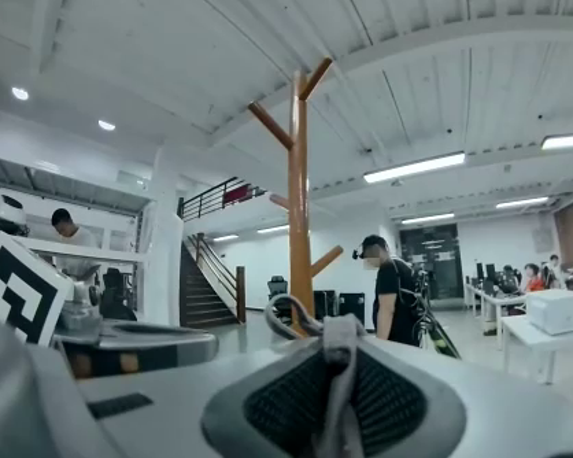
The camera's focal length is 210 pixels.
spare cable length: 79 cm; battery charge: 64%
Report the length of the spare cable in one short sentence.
The spare cable is 79 cm long.
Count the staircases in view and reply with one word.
One
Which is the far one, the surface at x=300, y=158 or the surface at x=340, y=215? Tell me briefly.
The surface at x=340, y=215 lies farther out.
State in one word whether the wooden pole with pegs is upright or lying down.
Upright
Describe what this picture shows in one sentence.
A brown wooden coat stand with short angled pegs rises in front of the camera in a bright white workspace, with a staircase, desks and several people in the background.
